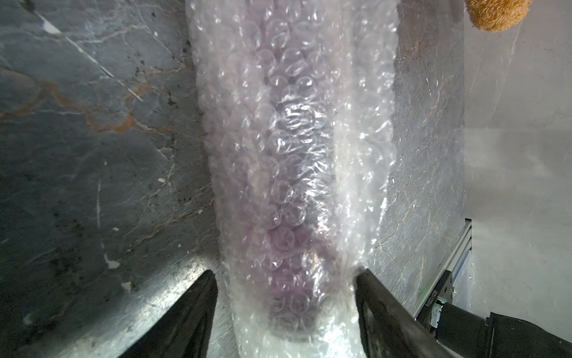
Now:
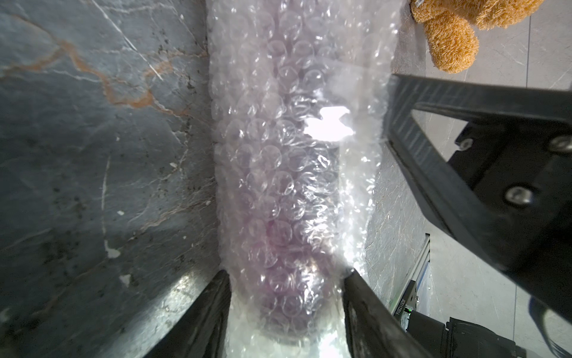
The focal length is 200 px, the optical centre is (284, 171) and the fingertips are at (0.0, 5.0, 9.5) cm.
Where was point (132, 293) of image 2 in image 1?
[134, 297]
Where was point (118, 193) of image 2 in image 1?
[111, 212]
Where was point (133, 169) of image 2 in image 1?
[123, 188]
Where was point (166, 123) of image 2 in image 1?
[150, 141]
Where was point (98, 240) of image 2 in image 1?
[98, 254]
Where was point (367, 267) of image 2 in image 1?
[387, 260]
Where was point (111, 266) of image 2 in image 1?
[112, 275]
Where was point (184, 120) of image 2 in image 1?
[168, 136]
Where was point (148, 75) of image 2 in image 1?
[128, 99]
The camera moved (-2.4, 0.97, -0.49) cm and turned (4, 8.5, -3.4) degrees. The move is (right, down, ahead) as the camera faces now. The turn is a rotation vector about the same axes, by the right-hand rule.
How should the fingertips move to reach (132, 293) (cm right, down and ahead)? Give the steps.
Same point in image 1: (134, 297)
Lens distortion: small
With the camera's turn undone = (134, 297) rotated by (-4, -8.5, 3.4) degrees = (62, 326)
Parallax in x = 62 - 132 = -70 px
Pixels from centre = 62 - 284 = -222 px
Depth = (focal length * move right - pixels from centre * move ahead) / parallax = (200 * (-2.4) - (-222) * (-0.49)) / (-70) = (-480 - 108.78) / (-70) = -588.78 / (-70) = 8.4 cm
Right of the camera ≈ -6.4 cm
Down from the camera ≈ 4.8 cm
From the fingertips = (right, down, depth) - fingertips = (-6.4, 4.8, 8.4) - (0.0, 5.0, 9.5) = (-6.4, -0.2, -1.1) cm
Would the fingertips close on that exact spot? no
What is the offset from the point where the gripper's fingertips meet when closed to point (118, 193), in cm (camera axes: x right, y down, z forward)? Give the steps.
Same point in image 1: (111, 212)
Lens distortion: small
With the camera's turn undone = (111, 212) rotated by (-4, -8.5, 3.4) degrees = (44, 222)
Parallax in x = 44 - 118 = -74 px
Pixels from centre = 44 - 284 = -240 px
Depth = (focal length * move right - pixels from centre * move ahead) / parallax = (200 * (-2.4) - (-240) * (-0.49)) / (-74) = (-480 - 117.6) / (-74) = -597.6 / (-74) = 8.1 cm
Right of the camera = (x - centre x) * depth / focal length = (118 - 284) * 8.1 / 200 = -6.7 cm
Down from the camera = (y - centre y) * depth / focal length = (193 - 171) * 8.1 / 200 = 0.9 cm
From the fingertips = (right, down, depth) - fingertips = (-6.7, 0.9, 8.1) - (0.0, 5.0, 9.5) = (-6.7, -4.1, -1.4) cm
Would the fingertips close on that exact spot? no
